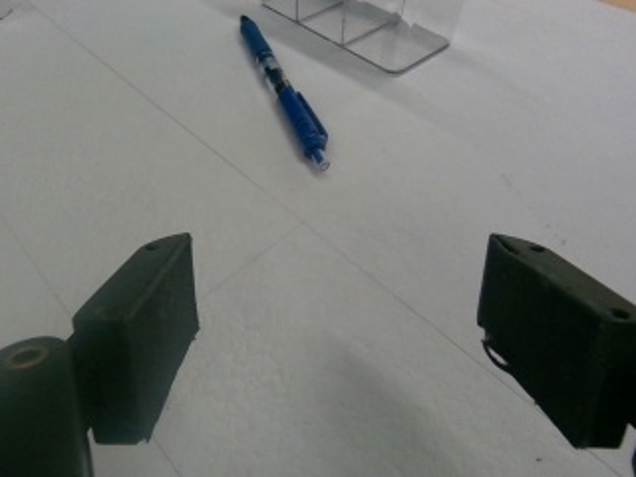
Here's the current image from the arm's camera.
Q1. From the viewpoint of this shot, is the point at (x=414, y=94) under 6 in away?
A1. Nope

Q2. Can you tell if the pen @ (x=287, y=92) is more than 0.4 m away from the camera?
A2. Nope

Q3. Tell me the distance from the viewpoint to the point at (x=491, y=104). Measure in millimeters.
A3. That's 240 mm.

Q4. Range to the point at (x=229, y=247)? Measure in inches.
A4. Estimated at 6.9 in.

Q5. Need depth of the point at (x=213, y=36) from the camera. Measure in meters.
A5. About 0.276 m.

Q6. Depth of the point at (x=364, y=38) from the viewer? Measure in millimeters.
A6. Roughly 273 mm from the viewpoint.

